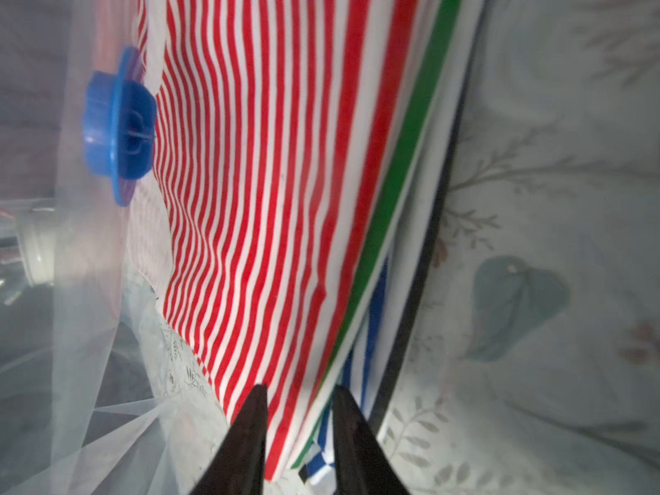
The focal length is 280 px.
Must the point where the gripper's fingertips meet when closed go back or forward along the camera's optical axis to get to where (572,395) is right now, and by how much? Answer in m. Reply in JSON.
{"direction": "back", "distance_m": 0.020}

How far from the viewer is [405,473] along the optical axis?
0.376ft

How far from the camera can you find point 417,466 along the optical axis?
11.0 cm

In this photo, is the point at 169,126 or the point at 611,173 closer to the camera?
the point at 611,173

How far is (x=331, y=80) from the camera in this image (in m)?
0.08

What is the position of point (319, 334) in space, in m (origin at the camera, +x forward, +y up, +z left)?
(0.096, -0.028, 0.004)

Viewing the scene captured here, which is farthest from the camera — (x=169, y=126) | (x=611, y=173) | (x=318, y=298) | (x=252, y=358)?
(x=169, y=126)

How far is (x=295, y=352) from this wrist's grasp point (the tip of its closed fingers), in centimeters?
1.6

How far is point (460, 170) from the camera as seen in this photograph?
0.268 ft

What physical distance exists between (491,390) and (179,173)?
16.7 cm

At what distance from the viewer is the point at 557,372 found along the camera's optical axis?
0.251 feet

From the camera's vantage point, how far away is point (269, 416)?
0.376 feet

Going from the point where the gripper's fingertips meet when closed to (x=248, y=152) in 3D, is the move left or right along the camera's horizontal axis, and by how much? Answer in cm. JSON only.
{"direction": "left", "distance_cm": 2.4}

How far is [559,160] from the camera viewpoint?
0.224 ft

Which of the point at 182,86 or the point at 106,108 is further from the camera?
the point at 182,86

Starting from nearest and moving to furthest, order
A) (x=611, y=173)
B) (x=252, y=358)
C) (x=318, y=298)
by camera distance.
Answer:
1. (x=611, y=173)
2. (x=318, y=298)
3. (x=252, y=358)

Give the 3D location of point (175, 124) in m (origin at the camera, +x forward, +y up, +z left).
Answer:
(0.142, 0.062, 0.084)

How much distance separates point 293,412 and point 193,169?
119 millimetres

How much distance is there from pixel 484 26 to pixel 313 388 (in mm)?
112

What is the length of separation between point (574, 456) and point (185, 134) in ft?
0.61

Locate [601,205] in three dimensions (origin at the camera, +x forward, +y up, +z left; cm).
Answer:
(6.6, 0.8, -5.7)

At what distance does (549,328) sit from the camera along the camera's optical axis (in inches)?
2.98

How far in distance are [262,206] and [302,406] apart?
0.07 metres

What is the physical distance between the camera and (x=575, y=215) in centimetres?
6.8

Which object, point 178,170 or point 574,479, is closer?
point 574,479

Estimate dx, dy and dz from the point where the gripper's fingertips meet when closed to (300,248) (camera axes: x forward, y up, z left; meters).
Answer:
(0.002, 0.049, 0.002)

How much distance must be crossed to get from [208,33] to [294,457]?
16.5 cm
